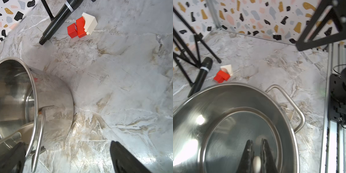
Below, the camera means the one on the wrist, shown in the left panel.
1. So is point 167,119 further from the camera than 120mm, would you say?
Yes.
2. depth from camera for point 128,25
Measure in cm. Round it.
31cm.
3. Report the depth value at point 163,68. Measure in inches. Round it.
11in from the camera.
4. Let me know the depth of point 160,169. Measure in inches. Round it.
About 10in.
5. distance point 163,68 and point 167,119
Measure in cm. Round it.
Looks like 11cm.
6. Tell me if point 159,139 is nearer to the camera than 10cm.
No.
